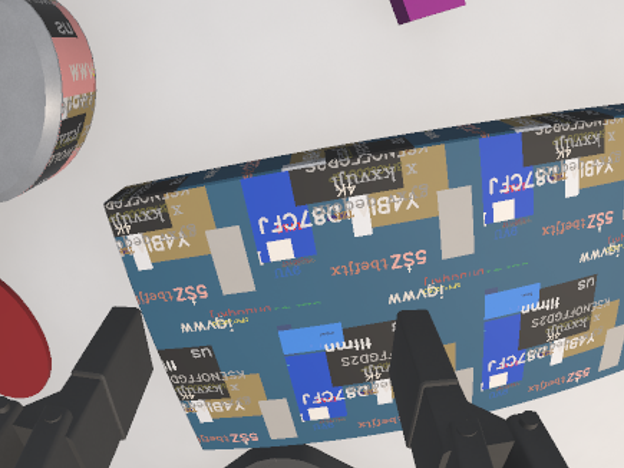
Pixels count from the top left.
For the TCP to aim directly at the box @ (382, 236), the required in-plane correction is 38 mm right and 21 mm up.
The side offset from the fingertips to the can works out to 95 mm left.
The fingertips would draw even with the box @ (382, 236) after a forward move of 34 mm.
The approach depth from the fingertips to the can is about 26 mm.
